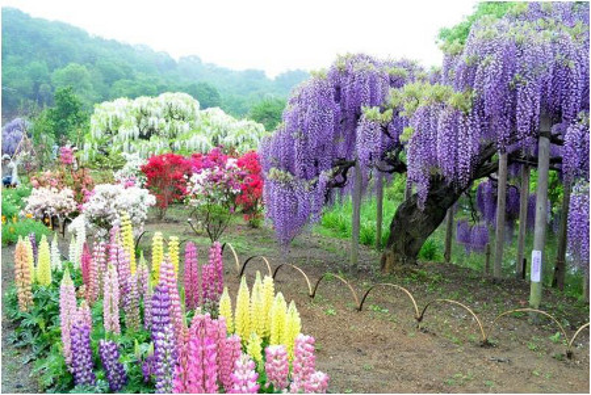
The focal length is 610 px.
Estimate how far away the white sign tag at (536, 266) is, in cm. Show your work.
Endpoints: (536, 250), (535, 282)
True size ≈ 29.5 cm
Apparent size = sqrt((536 - 535)^2 + (282 - 250)^2) = 32 px
Depth = focal length * true size / apparent size = 610 * 29.5 / 32 = 562.3 cm
